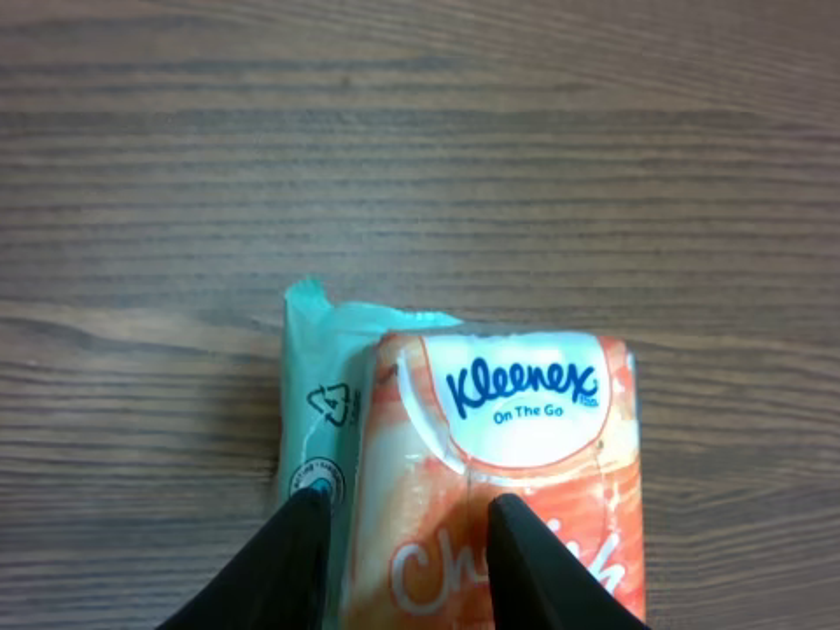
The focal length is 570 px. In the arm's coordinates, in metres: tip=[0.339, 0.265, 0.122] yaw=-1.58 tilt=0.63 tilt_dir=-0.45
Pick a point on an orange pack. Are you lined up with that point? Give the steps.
Orange pack: pixel (501, 413)
Going straight down, the gripper lands at: (412, 521)
Offset right in the image ≈ 0.016 m
Offset up in the image ≈ 0.017 m
Image right, in the arm's axes = (cos(yaw), sin(yaw)) = (cos(-1.58), sin(-1.58)) = (-0.009, -1.000)
Image up, in the arm's axes = (-sin(yaw), cos(yaw)) = (1.000, -0.009)
Move = offset right × image right + offset up × image up = 0.016 × (-0.009, -1.000) + 0.017 × (1.000, -0.009) = (0.017, -0.016) m
Goal = tip + move = (0.339, 0.265) + (0.017, -0.016) = (0.356, 0.249) m
Length of the move = √(0.017² + (-0.016)²) = 0.023 m
Lined up (within 0.02 m)? 0.023 ≥ 0.02, so no
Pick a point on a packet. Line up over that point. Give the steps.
Packet: pixel (331, 335)
Going straight down, the gripper lands at: (412, 521)
Offset right in the image ≈ -0.010 m
Offset up in the image ≈ 0.033 m
Image right, in the arm's axes = (cos(yaw), sin(yaw)) = (cos(-1.58), sin(-1.58)) = (-0.009, -1.000)
Image up, in the arm's axes = (-sin(yaw), cos(yaw)) = (1.000, -0.009)
Move = offset right × image right + offset up × image up = -0.010 × (-0.009, -1.000) + 0.033 × (1.000, -0.009) = (0.033, 0.010) m
Goal = tip + move = (0.339, 0.265) + (0.033, 0.010) = (0.372, 0.275) m
Length of the move = √(0.033² + 0.010²) = 0.034 m
Lined up to begin with (within 0.02 m)? 0.034 ≥ 0.02, so no
